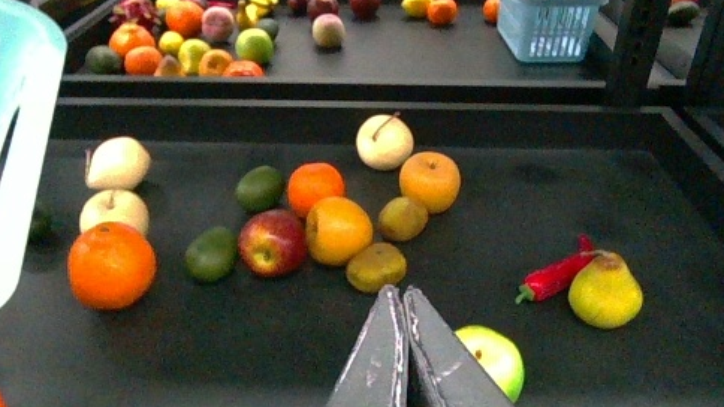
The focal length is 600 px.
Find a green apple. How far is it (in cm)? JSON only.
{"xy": [492, 355], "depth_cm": 54.1}
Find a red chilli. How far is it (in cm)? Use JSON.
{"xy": [555, 276], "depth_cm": 68.9}
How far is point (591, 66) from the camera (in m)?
1.347
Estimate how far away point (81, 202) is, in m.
0.869
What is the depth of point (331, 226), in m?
0.717
